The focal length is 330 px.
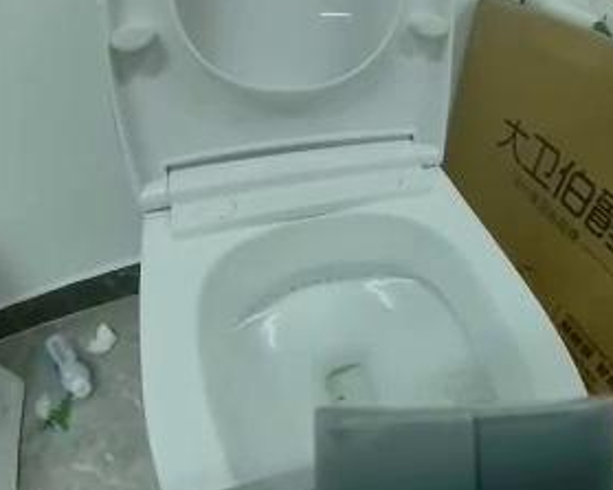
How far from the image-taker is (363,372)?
51.6 cm

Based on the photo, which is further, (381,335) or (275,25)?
(381,335)

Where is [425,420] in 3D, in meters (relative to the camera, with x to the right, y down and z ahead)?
(0.020, 0.033, 0.055)

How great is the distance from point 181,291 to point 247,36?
277 mm

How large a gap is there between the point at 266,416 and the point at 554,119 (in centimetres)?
61.5

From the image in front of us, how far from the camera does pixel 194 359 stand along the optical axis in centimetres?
27.2

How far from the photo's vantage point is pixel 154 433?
0.752ft

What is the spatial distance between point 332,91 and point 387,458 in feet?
1.27

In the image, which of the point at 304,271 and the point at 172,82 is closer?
the point at 172,82

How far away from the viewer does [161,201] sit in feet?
1.31

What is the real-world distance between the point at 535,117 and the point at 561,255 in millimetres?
258

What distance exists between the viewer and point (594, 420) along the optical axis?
41 millimetres

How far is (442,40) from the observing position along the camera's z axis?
348mm

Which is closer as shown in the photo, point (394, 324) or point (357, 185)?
point (357, 185)

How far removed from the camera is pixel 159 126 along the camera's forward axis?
375 millimetres

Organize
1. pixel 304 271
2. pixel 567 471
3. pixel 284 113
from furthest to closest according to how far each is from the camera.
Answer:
pixel 304 271
pixel 284 113
pixel 567 471

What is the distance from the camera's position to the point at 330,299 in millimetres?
472

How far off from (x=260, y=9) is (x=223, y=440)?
41.5cm

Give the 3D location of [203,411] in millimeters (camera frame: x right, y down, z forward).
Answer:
(-81, 116, 238)

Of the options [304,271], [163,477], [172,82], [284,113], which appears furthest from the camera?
[304,271]

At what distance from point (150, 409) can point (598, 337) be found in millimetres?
620

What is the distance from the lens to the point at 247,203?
39.2 cm

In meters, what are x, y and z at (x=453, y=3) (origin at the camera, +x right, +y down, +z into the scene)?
(0.140, -0.287, 0.323)
